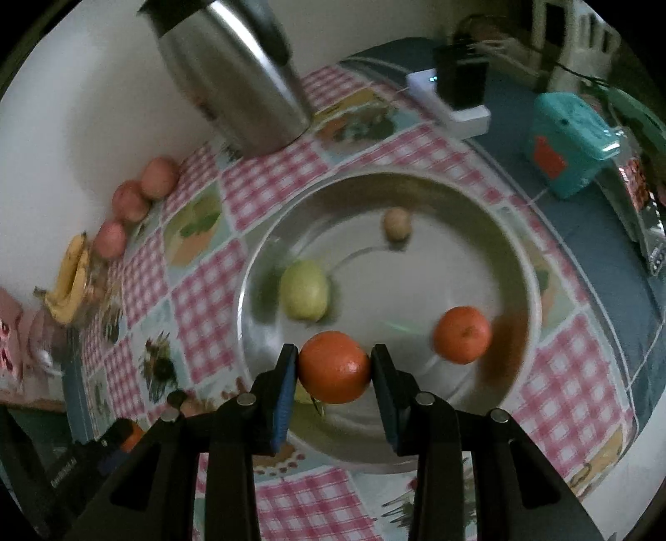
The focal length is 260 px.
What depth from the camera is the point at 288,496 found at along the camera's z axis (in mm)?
174

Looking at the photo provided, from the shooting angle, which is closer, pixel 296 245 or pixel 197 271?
pixel 296 245

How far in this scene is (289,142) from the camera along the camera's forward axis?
280 millimetres

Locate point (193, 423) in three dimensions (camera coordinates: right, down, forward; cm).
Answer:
(-4.5, 4.5, 6.6)

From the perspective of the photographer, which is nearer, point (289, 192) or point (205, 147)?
point (289, 192)

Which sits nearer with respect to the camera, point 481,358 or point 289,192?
point 481,358

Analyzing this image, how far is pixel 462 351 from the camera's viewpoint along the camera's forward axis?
145 millimetres

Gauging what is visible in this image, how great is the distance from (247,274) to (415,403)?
0.567ft

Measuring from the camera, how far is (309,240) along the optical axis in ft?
0.741

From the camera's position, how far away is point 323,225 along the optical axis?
0.224 metres

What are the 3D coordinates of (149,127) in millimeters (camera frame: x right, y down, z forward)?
(-302, -262, 280)

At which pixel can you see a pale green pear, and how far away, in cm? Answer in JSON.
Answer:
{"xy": [304, 295], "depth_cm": 18.4}

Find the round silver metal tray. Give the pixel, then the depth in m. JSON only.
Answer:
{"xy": [516, 258], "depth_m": 0.145}

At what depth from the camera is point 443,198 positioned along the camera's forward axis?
0.181m

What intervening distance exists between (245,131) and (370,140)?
0.479 ft

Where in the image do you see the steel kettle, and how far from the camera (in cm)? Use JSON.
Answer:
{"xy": [233, 79], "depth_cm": 18.3}

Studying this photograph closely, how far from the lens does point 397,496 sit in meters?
0.148

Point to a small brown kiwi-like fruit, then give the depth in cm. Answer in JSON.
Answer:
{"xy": [396, 224], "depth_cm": 19.2}

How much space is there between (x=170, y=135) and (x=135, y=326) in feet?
1.041

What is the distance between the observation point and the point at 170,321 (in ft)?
0.876

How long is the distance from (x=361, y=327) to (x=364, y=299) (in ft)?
0.075
